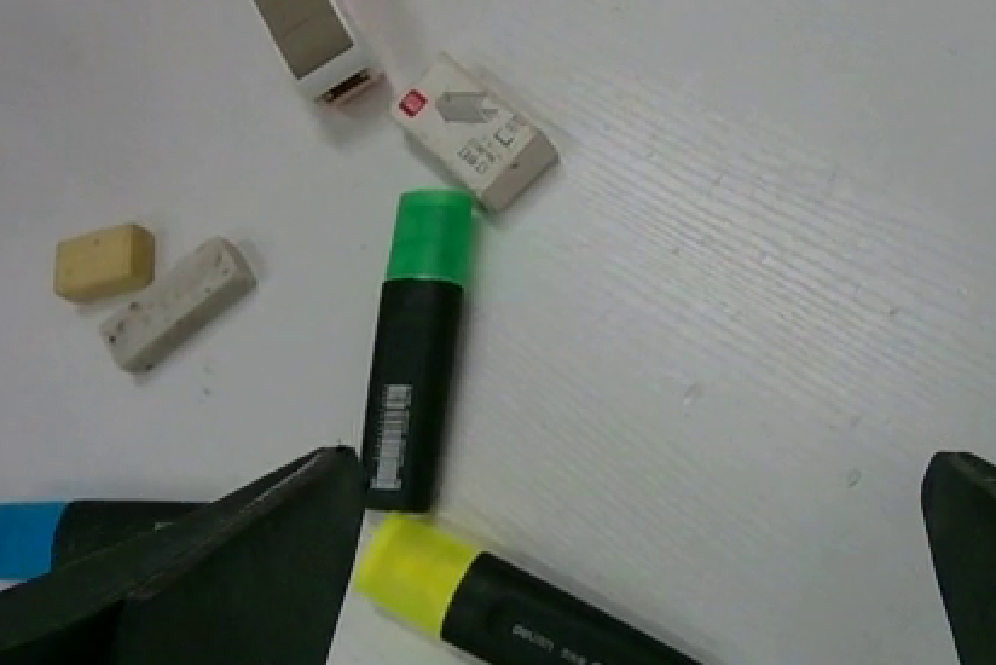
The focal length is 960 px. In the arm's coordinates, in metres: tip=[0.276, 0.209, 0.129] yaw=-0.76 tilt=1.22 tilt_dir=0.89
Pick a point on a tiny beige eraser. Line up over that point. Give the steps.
Tiny beige eraser: pixel (109, 262)
Going straight down, the gripper lands at: (741, 567)
Offset right in the image ≈ -0.220 m
Offset up in the image ≈ 0.111 m
Image right, in the arm's axes = (cos(yaw), sin(yaw)) = (cos(-0.76), sin(-0.76)) = (0.725, -0.689)
Image up, in the arm's axes = (-sin(yaw), cos(yaw)) = (0.689, 0.725)
Move = offset right × image right + offset up × image up = -0.220 × (0.725, -0.689) + 0.111 × (0.689, 0.725) = (-0.083, 0.232) m
New position = tip + move = (0.276, 0.209) + (-0.083, 0.232) = (0.193, 0.441) m
Length of the move = √((-0.083)² + 0.232²) = 0.246 m
Lined up already (within 0.02 m)? 0.246 ≥ 0.02, so no
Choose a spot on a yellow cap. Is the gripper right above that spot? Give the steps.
Yellow cap: pixel (412, 569)
Going straight down, the gripper lands at: (741, 567)
Offset right in the image ≈ -0.092 m
Offset up in the image ≈ 0.001 m
Image right, in the arm's axes = (cos(yaw), sin(yaw)) = (cos(-0.76), sin(-0.76)) = (0.725, -0.689)
Image up, in the arm's axes = (-sin(yaw), cos(yaw)) = (0.689, 0.725)
Move = offset right × image right + offset up × image up = -0.092 × (0.725, -0.689) + 0.001 × (0.689, 0.725) = (-0.066, 0.064) m
New position = tip + move = (0.276, 0.209) + (-0.066, 0.064) = (0.210, 0.273) m
Length of the move = √((-0.066)² + 0.064²) = 0.092 m
Lined up (within 0.02 m)? 0.092 ≥ 0.02, so no
